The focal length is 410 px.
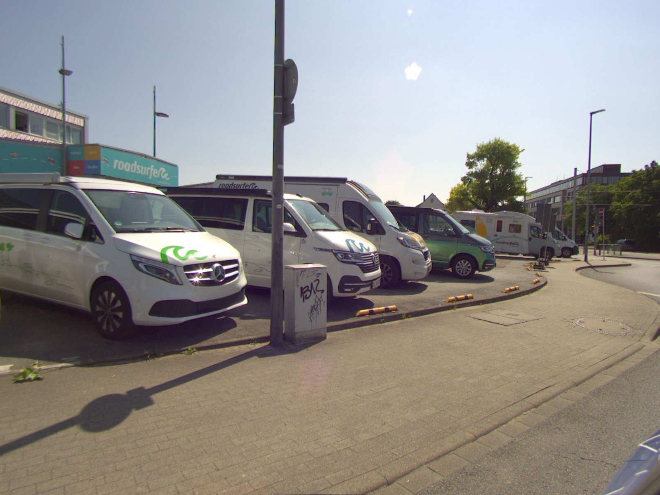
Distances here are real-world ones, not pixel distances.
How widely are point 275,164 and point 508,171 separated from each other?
55051mm

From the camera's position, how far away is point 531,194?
5313 cm

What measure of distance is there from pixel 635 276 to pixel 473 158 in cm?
3925

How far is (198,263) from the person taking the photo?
5.00 meters

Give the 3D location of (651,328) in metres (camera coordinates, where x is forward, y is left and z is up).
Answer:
(6.99, -5.42, -1.31)

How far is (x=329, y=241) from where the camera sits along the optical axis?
690 centimetres

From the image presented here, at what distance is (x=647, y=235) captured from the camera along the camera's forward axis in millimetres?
62670

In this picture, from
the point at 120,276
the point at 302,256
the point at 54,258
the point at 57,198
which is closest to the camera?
the point at 120,276

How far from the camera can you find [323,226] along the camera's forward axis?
7.16 meters

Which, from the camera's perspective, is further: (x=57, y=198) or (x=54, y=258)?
(x=57, y=198)

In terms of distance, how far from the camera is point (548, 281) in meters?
12.7

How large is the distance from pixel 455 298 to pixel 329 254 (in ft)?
10.2

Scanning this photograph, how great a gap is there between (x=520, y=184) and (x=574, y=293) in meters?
44.5

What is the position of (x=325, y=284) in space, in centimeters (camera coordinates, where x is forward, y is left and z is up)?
(564, 7, -49)

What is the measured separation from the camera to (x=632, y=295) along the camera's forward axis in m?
10.8

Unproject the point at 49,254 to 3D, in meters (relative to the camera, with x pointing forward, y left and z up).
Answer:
(5.32, 3.68, -0.09)

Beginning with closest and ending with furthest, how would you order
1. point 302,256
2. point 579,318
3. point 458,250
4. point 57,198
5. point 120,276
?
point 120,276
point 57,198
point 302,256
point 579,318
point 458,250

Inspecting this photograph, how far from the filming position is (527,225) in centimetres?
2549

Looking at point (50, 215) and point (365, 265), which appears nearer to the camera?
point (50, 215)

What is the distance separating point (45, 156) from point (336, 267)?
18439 mm

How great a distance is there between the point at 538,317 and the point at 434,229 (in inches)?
256

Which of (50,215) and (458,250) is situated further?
(458,250)

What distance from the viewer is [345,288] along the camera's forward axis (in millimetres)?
6868
